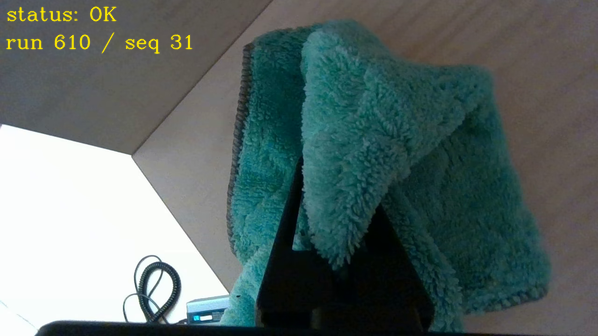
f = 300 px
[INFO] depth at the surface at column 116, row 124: 18.2 centimeters
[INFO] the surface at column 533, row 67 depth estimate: 14.0 centimeters
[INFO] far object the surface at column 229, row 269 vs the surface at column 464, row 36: the surface at column 229, row 269
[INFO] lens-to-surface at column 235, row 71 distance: 18.9 centimeters
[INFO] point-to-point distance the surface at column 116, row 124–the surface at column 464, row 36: 19.9 centimeters
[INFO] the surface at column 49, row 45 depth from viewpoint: 13.0 centimeters
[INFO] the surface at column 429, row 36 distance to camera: 15.6 centimeters
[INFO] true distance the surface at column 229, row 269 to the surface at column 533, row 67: 18.9 centimeters
